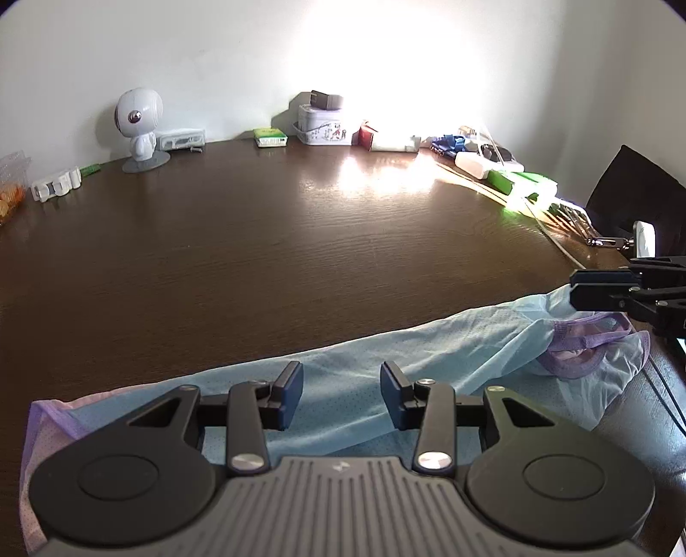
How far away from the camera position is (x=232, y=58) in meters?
0.43

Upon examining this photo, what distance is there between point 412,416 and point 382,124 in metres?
0.59

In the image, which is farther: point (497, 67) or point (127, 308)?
point (497, 67)

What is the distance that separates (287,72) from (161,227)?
1.271ft

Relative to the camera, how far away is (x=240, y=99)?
0.49 meters

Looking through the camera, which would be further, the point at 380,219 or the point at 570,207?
the point at 570,207

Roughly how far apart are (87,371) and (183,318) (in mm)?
88

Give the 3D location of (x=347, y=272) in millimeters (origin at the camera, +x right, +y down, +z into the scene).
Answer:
(3, -15, 279)

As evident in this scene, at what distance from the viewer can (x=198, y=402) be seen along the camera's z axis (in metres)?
0.09

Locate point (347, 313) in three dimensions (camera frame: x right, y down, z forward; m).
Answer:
(0.003, 0.018, 0.244)

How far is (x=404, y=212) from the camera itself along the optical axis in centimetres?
37.5

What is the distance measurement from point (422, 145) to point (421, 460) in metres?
0.65

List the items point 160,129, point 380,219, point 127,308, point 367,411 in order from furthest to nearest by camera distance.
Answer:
point 160,129 > point 380,219 > point 127,308 > point 367,411

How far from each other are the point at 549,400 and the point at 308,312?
192mm

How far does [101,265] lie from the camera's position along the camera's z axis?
0.25 meters

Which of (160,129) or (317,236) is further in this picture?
(160,129)

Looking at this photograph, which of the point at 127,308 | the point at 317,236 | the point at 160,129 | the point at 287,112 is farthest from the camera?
the point at 287,112

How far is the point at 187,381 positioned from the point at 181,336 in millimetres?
43

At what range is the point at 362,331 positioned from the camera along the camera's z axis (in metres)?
0.23

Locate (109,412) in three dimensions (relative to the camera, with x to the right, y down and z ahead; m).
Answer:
(-0.142, 0.075, 0.145)

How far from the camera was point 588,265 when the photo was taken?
35.7cm

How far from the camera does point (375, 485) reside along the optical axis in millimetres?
53

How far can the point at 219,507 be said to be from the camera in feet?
0.15
